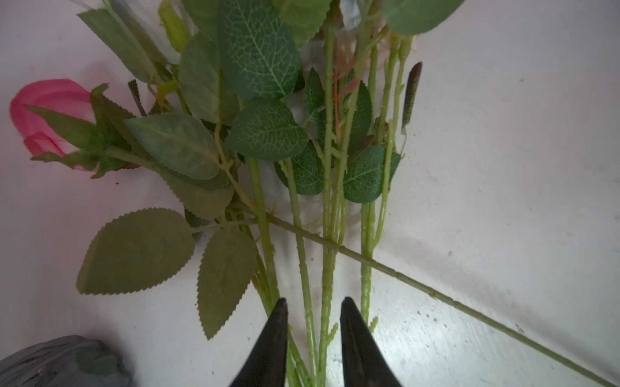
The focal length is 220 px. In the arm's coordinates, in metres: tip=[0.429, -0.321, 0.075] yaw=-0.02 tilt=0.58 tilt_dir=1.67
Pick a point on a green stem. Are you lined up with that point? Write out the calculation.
Green stem: pixel (287, 168)
Spot straight below the gripper: (316, 276)
Error right in the picture ≈ -0.015 m
Error up in the picture ≈ 0.068 m
Picture right, in the arm's axes = (cos(yaw), sin(yaw)) = (cos(-0.02), sin(-0.02)) = (1.000, -0.020)
Picture up, in the arm's axes = (-sin(yaw), cos(yaw)) = (0.020, 1.000)
Move = error right · picture right + error up · picture up = -0.015 · (1.000, -0.020) + 0.068 · (0.020, 1.000) = (-0.014, 0.068) m
New position = tip + move = (0.429, -0.321) + (-0.014, 0.068) = (0.415, -0.253) m
Distance to move = √((-0.014)² + 0.068²) = 0.069 m
Lined up (within 0.02 m)? 0.069 ≥ 0.02, so no
